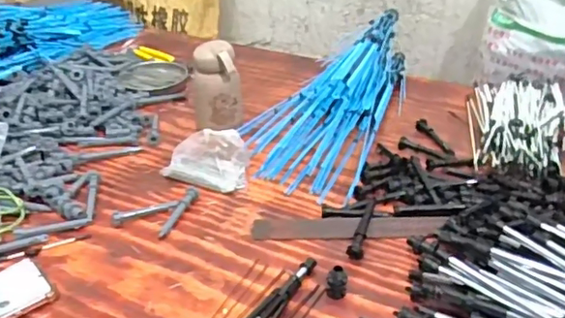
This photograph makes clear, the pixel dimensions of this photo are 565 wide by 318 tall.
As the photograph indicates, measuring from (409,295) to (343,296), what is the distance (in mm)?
74

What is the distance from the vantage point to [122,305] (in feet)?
2.127

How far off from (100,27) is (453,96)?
78.9 cm

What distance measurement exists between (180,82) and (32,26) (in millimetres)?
339

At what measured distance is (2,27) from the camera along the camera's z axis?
1102 mm

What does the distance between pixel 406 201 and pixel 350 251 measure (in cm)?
13.0

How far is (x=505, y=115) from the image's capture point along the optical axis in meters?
0.918

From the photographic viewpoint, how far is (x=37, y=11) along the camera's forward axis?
125.7 cm

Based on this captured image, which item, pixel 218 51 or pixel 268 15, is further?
pixel 268 15

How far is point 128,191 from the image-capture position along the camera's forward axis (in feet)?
2.701

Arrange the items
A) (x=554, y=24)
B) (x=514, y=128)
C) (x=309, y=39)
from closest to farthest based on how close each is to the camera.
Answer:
(x=514, y=128) < (x=554, y=24) < (x=309, y=39)

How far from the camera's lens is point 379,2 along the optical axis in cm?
181.0

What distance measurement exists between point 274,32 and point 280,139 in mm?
1227

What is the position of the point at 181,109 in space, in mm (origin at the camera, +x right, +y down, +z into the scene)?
(-182, -90, 1031)

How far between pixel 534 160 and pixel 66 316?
65.3 centimetres

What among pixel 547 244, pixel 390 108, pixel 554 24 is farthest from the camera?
pixel 554 24

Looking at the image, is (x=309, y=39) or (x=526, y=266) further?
(x=309, y=39)

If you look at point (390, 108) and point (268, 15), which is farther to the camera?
point (268, 15)

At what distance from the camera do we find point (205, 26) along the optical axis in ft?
6.332

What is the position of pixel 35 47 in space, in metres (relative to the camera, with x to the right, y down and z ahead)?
(-0.484, -0.219, 1.124)

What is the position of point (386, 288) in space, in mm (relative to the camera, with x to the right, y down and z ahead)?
(120, 149, 661)

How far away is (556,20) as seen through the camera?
133.1 centimetres

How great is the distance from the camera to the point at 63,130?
921 mm
